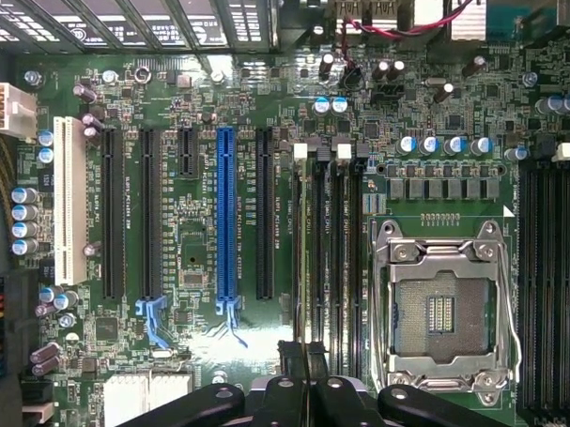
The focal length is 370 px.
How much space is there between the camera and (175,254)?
0.201 m

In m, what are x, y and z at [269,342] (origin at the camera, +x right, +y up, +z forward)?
(-0.009, -0.071, 0.202)

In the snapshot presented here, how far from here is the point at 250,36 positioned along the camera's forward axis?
184 mm

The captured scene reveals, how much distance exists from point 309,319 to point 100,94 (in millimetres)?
168

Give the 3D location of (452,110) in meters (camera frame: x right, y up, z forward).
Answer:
(0.092, 0.057, 0.203)

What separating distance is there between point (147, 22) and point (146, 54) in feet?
0.102

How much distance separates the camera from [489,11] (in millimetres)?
187

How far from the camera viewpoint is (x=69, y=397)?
20.1cm

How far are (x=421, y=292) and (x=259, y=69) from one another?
15.0 centimetres

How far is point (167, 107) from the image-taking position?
7.92 inches

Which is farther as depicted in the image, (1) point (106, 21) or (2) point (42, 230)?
(2) point (42, 230)

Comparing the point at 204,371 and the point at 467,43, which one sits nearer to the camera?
the point at 467,43

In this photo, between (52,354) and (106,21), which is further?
(52,354)

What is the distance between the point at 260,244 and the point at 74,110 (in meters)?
0.125

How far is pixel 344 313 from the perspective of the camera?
0.660 feet

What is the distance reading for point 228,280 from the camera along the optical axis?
0.641ft

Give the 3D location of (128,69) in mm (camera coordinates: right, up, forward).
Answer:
(-86, 78, 201)

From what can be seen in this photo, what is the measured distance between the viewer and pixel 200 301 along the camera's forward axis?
0.202 m

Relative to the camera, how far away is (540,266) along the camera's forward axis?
0.663 feet

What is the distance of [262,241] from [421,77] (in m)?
0.125

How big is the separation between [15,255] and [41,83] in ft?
0.310
